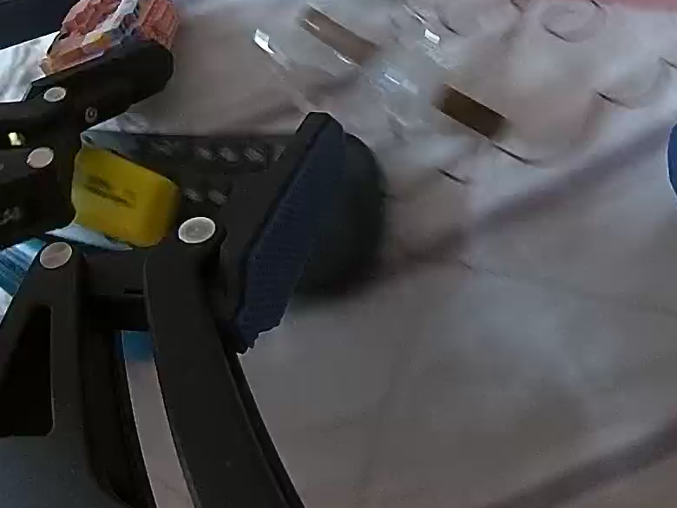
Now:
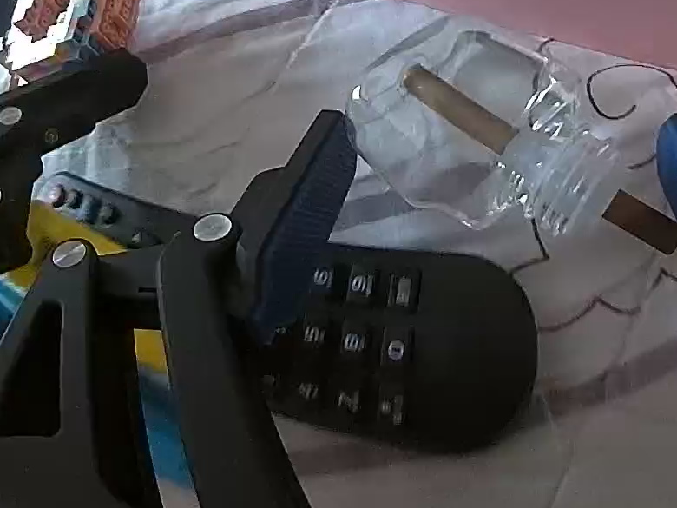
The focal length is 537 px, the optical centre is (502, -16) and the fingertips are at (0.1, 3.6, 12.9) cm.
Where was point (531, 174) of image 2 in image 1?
[387, 80]
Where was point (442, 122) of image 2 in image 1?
[324, 46]
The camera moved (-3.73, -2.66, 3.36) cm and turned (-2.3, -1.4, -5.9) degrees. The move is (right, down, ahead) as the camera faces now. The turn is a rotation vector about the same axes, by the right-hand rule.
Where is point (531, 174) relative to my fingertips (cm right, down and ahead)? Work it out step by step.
Match in image 1: (387, 80)
Lens distortion: small
With the camera's turn undone = (387, 80) rotated by (2.3, 1.4, 5.9) degrees = (393, 46)
Disparity in x = 393 - 531 = -138 px
Pixels from centre = 393 - 502 = -109 px
Depth = (focal length * move right - pixels from centre * move ahead) / disparity = (537 * (-3.73) - (-109) * 3.36) / (-138) = (-2003.01 - (-366.24)) / (-138) = -1636.77 / (-138) = 11.9 cm
Right of the camera ~ 0.7 cm
Down from the camera ~ 4.4 cm
Offset = (right, down, depth) - fingertips = (0.7, 4.4, 11.9) - (0.1, 3.6, 12.9) = (0.6, 0.8, -1.0) cm
Is that point where the fingertips would close? yes
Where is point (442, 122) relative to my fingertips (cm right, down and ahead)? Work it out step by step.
Match in image 1: (324, 46)
Lens distortion: small
With the camera's turn undone = (324, 46) rotated by (2.3, 1.4, 5.9) degrees = (335, 6)
Disparity in y = 6 - 122 = -116 px
Pixels from centre = 6 - (-16) = 22 px
Depth = (focal length * move down - pixels from centre * move ahead) / disparity = (537 * (-2.66) - 22 * 3.36) / (-116) = (-1428.42 - 73.92) / (-116) = -1502.34 / (-116) = 13.0 cm
Right of the camera = (x - centre x) * depth / focal length = (442 - 502) * 13.0 / 537 = -1.5 cm
Down from the camera = (y - centre y) * depth / focal length = (122 - (-16)) * 13.0 / 537 = 3.3 cm
Offset = (right, down, depth) - fingertips = (-1.5, 3.3, 13.0) - (0.1, 3.6, 12.9) = (-1.6, -0.3, 0.1) cm
Is that point where the fingertips would close? yes
